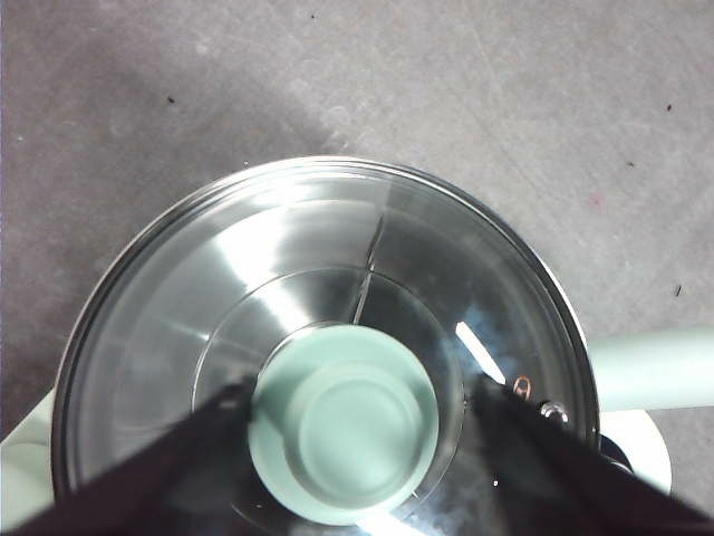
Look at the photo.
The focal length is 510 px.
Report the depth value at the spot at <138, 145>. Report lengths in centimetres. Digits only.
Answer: 29.8
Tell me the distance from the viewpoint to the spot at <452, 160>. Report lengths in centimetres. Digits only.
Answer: 32.1
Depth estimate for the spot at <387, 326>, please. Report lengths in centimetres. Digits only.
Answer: 16.2
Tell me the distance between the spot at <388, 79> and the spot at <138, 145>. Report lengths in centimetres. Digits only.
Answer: 15.7
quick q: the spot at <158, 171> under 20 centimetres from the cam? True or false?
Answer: False.
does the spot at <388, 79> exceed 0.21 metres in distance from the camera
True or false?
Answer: True.
